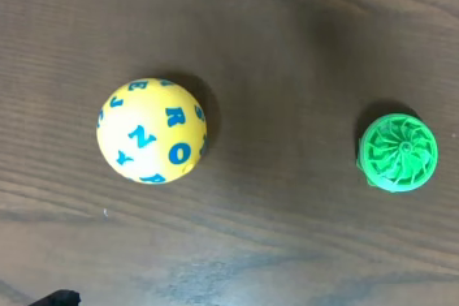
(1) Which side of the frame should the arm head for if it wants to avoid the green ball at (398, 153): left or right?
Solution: left
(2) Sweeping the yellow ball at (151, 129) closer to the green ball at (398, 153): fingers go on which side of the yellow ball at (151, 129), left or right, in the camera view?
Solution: left
